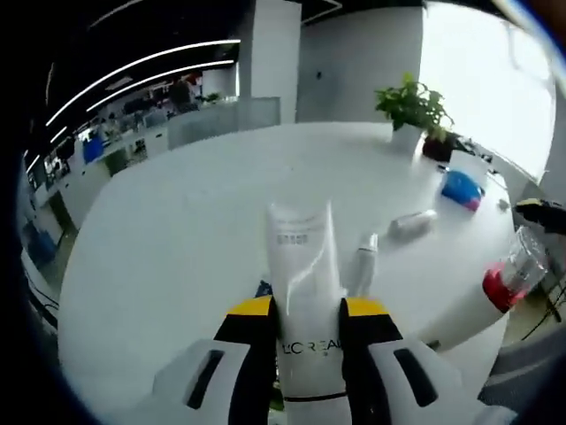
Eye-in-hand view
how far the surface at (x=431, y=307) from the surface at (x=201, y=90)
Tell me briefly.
Just about 590.2 cm.
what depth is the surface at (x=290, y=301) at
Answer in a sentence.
It's roughly 9.8 cm from the lens.
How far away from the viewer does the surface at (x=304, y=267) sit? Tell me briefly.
Roughly 10.7 cm from the viewpoint.
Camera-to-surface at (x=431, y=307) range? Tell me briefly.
Somewhere near 18.6 cm.
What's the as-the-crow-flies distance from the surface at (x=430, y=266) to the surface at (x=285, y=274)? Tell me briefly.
About 25.7 cm, straight-line.
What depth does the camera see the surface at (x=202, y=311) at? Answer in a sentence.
I'd estimate 18.3 cm.
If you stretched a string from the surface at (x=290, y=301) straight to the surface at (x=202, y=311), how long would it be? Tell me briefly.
Around 15.6 cm.
